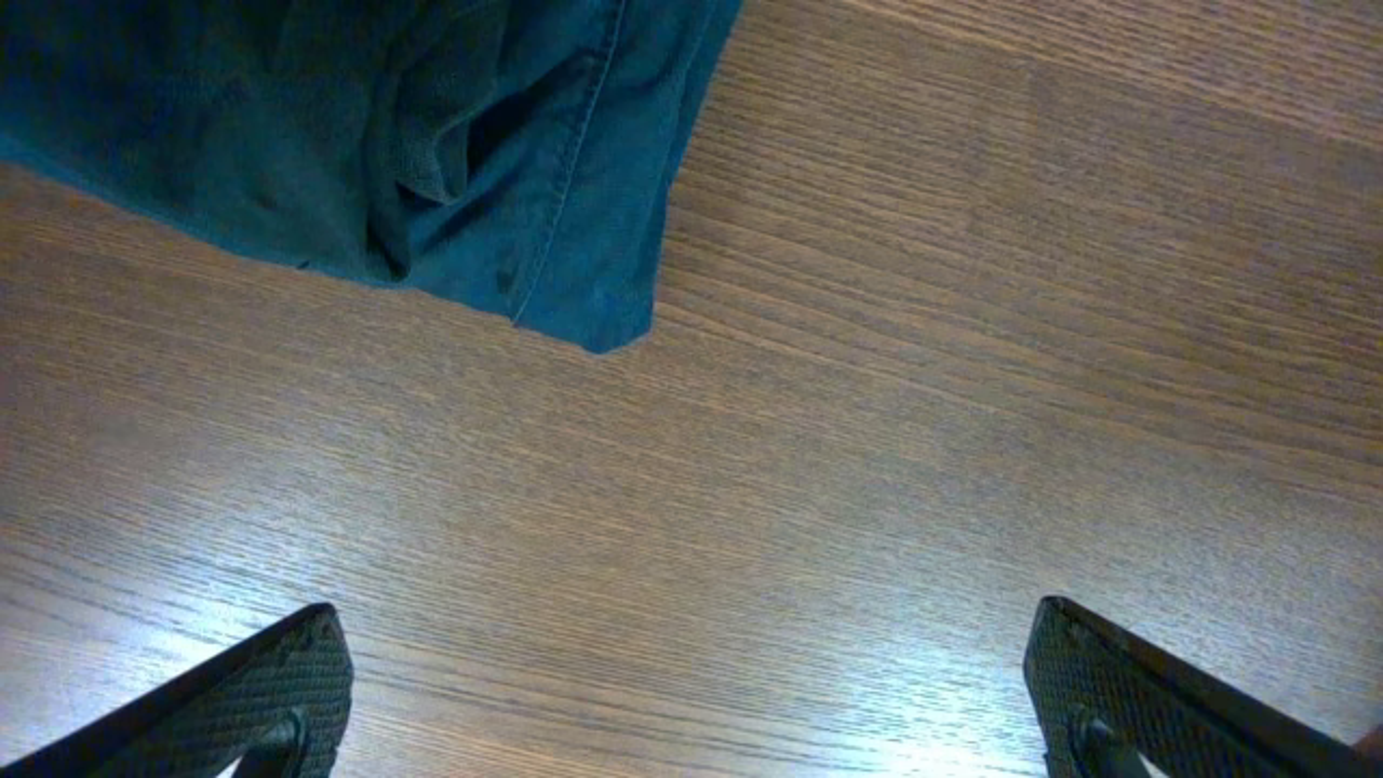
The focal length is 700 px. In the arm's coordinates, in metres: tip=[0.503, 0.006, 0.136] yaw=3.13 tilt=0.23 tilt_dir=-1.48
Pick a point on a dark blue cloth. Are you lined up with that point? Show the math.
Dark blue cloth: at (424, 143)
Going straight down, the gripper lands at: (702, 396)
Gap right in the picture ≈ -0.060 m
Gap up in the picture ≈ 0.072 m
Picture right, in the arm's axes = (cos(yaw), sin(yaw)) = (cos(3.13), sin(3.13)) = (-1.000, 0.012)
Picture up, in the arm's axes = (-sin(yaw), cos(yaw)) = (-0.012, -1.000)
Move = gap right × picture right + gap up × picture up = -0.060 × (-1.000, 0.012) + 0.072 × (-0.012, -1.000) = (0.059, -0.073) m
Target = tip + move = (0.503, 0.006) + (0.059, -0.073) = (0.562, -0.067) m
Length of the move = √(0.059² + (-0.073)²) = 0.094 m
Lined up (within 0.02 m)? 0.094 ≥ 0.02, so no
